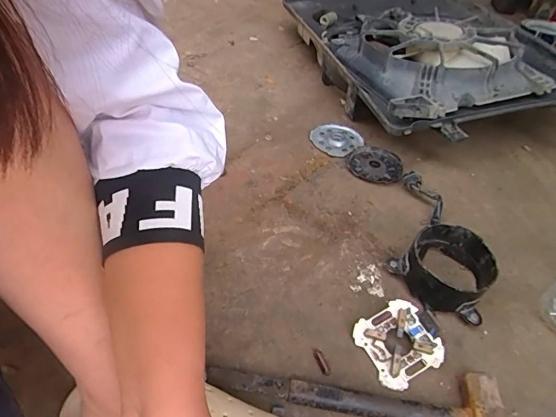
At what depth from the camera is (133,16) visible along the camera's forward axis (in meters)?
0.23

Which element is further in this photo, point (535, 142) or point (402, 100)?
point (535, 142)

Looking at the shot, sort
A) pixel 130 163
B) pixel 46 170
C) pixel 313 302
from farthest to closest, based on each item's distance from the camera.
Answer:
1. pixel 313 302
2. pixel 130 163
3. pixel 46 170

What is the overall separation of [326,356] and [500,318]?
0.810 feet

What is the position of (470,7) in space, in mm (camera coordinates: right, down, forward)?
(567, -593, 1160)

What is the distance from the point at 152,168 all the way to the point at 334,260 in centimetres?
38.2

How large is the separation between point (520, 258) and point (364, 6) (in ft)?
2.90

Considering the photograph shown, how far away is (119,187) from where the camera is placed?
0.27 meters

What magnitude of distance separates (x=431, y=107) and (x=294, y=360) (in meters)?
0.52

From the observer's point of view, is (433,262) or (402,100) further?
(402,100)

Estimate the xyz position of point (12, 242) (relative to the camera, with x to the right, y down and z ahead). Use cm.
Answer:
(-16.2, 2.1, 24.0)

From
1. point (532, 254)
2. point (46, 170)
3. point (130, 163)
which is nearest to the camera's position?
point (46, 170)

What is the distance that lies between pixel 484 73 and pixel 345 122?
28.6 cm

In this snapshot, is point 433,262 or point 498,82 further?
point 498,82

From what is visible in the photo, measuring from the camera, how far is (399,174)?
28.75 inches

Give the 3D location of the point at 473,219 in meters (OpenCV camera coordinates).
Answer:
(0.325, 0.019, 0.653)

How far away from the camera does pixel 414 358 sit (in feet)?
1.54

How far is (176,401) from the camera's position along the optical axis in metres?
0.21

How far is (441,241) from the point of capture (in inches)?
22.96

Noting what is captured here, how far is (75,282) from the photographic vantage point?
27.4cm

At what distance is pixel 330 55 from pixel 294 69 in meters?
0.16

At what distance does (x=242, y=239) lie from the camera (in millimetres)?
616

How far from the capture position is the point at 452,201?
70.4 centimetres
